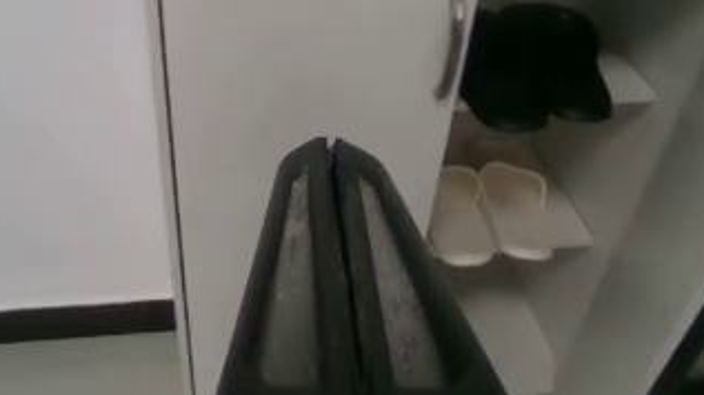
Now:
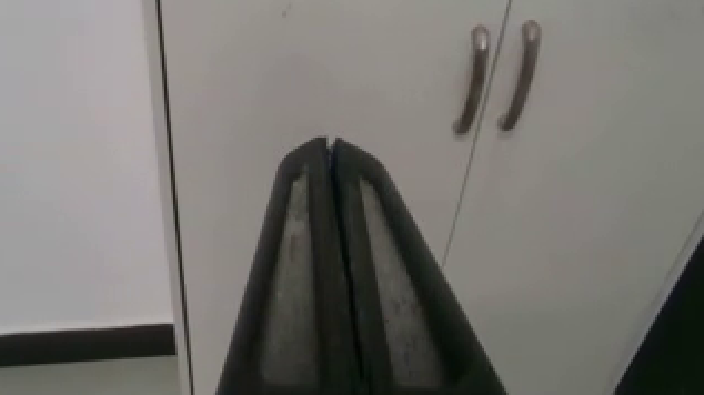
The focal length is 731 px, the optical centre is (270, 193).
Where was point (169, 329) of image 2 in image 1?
[169, 305]
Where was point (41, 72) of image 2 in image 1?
[45, 51]
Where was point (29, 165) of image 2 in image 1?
[34, 142]
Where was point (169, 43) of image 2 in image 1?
[169, 11]
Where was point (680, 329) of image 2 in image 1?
hidden
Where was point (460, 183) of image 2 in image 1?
[443, 147]
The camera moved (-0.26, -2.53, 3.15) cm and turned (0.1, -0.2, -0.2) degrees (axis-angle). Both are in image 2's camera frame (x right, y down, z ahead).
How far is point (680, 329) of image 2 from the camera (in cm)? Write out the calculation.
In image 1: hidden, so can't triangulate
Estimated depth ≈ 79.6 cm
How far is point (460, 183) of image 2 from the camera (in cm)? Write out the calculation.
In image 1: (443, 147)
Lens distortion: small
Corrected for the turn = (443, 147) rotated by (-0.1, 0.2, 0.2) degrees = (446, 149)
Parallax in y = 149 − 183 = -34 px
Pixels from centre = 149 − 193 = -44 px
Depth = (focal length × move down − pixels from centre × move ahead) / parallax = (731 × (-2.53) − (-44) × 3.15) / (-34) = (-1849.43 − (-138.6)) / (-34) = -1710.83 / (-34) = 50.3 cm
